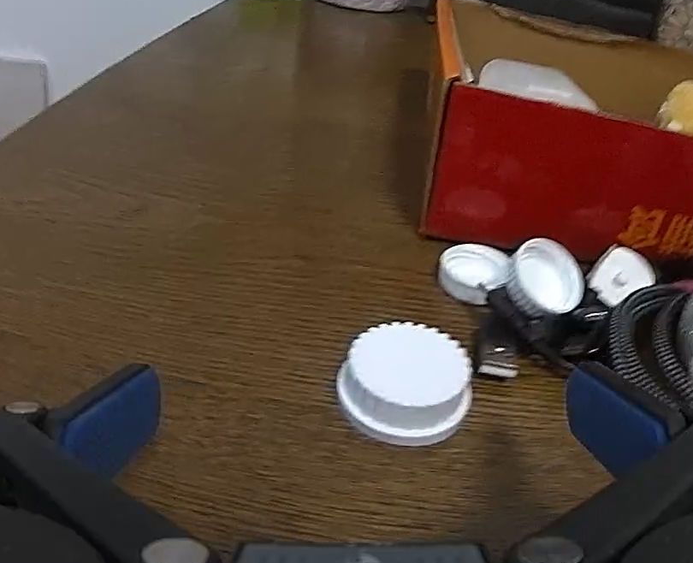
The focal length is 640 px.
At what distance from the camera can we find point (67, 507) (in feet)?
0.232

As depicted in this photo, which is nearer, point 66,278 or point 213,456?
point 213,456

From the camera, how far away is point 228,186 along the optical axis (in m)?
0.308

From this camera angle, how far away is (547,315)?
8.67 inches

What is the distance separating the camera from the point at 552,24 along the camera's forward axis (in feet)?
1.393

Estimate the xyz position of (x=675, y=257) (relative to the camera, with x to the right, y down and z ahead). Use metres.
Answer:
(0.150, -0.008, 0.266)

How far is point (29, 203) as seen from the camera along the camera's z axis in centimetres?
27.5

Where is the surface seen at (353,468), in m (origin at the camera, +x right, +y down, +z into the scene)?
(0.002, 0.055, 0.182)

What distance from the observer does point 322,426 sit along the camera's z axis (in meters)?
0.193

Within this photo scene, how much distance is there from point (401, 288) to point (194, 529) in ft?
0.426

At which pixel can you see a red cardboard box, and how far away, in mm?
[550,174], 252 mm

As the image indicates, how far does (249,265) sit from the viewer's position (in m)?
0.255

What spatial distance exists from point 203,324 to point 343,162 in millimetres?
152

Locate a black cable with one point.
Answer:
(636, 323)

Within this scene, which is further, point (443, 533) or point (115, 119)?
point (115, 119)

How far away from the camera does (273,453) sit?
0.183 meters

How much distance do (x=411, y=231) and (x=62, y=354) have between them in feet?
0.527

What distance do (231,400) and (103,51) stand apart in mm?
838

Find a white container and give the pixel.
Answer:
(529,80)

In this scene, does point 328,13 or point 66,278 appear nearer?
point 66,278
